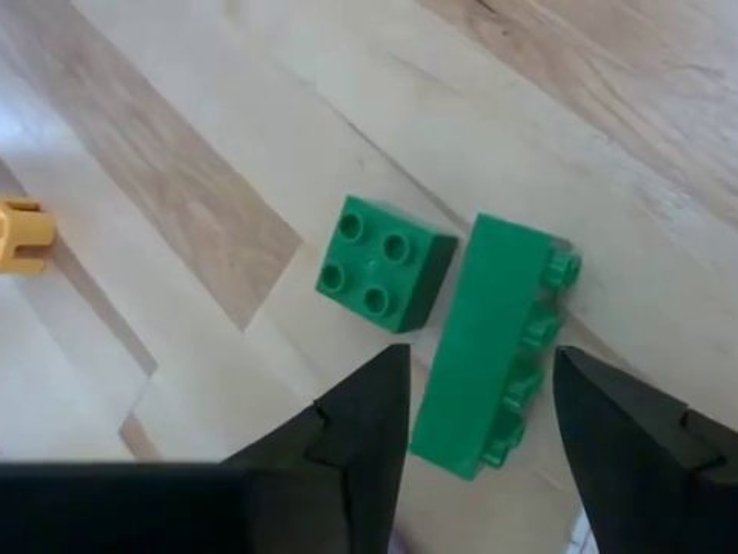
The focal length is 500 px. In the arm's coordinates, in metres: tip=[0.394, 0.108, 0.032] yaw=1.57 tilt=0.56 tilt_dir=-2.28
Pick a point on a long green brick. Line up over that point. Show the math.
Long green brick: pixel (492, 370)
Going straight down, the gripper lands at: (502, 355)
Error right in the picture ≈ -0.002 m
Error up in the picture ≈ -0.004 m
Picture right, in the arm's axes = (cos(yaw), sin(yaw)) = (cos(1.57), sin(1.57)) = (0.001, 1.000)
Picture up, in the arm's axes = (-sin(yaw), cos(yaw)) = (-1.000, 0.001)
Move = error right × picture right + error up × picture up = -0.002 × (0.001, 1.000) + (-0.004) × (-1.000, 0.001) = (0.004, -0.002) m
New position = tip + move = (0.394, 0.108) + (0.004, -0.002) = (0.398, 0.106) m
Distance to move = √(0.004² + (-0.002)²) = 0.004 m
Already lined up (within 0.02 m)? 0.004 < 0.02, so yes
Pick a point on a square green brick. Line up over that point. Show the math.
Square green brick: pixel (383, 265)
Going straight down, the gripper lands at: (502, 355)
Error right in the picture ≈ -0.039 m
Error up in the picture ≈ 0.022 m
Picture right, in the arm's axes = (cos(yaw), sin(yaw)) = (cos(1.57), sin(1.57)) = (0.001, 1.000)
Picture up, in the arm's axes = (-sin(yaw), cos(yaw)) = (-1.000, 0.001)
Move = error right × picture right + error up × picture up = -0.039 × (0.001, 1.000) + 0.022 × (-1.000, 0.001) = (-0.022, -0.039) m
New position = tip + move = (0.394, 0.108) + (-0.022, -0.039) = (0.372, 0.069) m
Distance to move = √((-0.022)² + (-0.039)²) = 0.045 m
Already lined up (within 0.02 m)? 0.045 ≥ 0.02, so no
